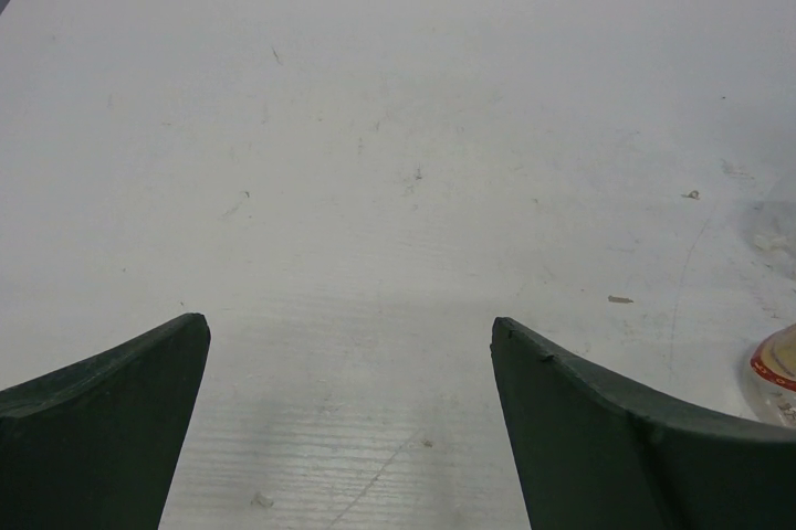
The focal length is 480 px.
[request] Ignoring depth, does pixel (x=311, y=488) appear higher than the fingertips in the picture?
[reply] No.
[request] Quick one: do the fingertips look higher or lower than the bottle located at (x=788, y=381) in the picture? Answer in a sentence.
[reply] In the picture, the fingertips appear higher than the bottle located at (x=788, y=381).
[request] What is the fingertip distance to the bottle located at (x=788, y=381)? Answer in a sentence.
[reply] The straight-line distance between the gripper tips and the bottle located at (x=788, y=381) is 19.3 centimetres.
